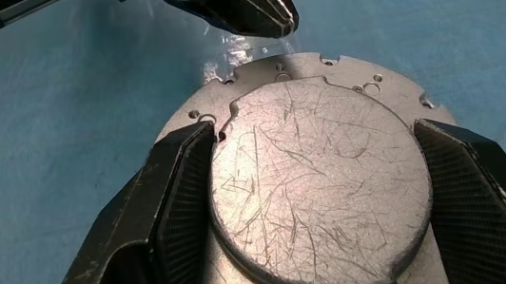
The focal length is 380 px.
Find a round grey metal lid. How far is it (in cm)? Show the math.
Location: (321, 184)
Endpoints: (214, 155), (424, 233)
Size in the image = √((424 - 214)² + (233 - 155)²) = 224 px
Actual size ≈ 5.0 cm
Depth = focal length · actual size / size in the image = 380 · 5.0 / 224 = 8.5 cm
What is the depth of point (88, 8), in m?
0.221
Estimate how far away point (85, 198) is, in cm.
14.2
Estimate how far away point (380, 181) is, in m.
0.085
